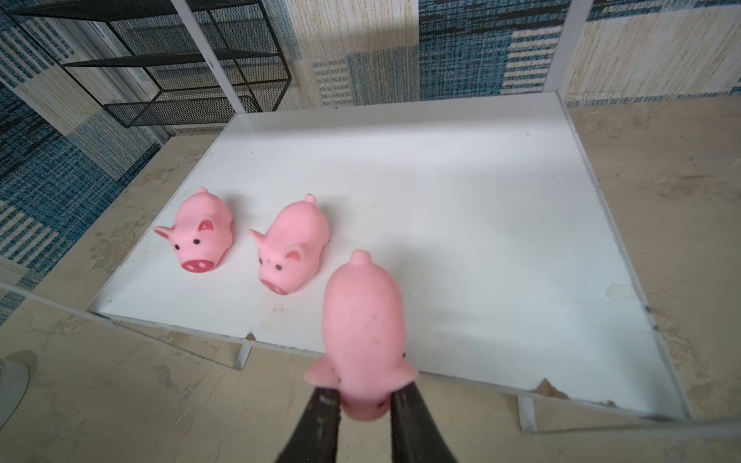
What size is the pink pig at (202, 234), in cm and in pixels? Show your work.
Actual size ≈ 3.7 cm
Endpoints: (179, 207), (222, 256)
Size in pixels = sqrt((222 - 179)^2 + (256 - 207)^2) = 65 px
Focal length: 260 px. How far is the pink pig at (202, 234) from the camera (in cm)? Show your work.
Depth = focal length * actual size / size in pixels = 260 * 3.7 / 65 = 14.8 cm
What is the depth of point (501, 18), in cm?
39.1
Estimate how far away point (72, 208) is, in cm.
51.2
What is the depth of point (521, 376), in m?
0.101
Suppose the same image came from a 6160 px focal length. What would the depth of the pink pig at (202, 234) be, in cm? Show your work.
Depth = focal length * actual size / size in pixels = 6160 * 3.7 / 65 = 350.6 cm
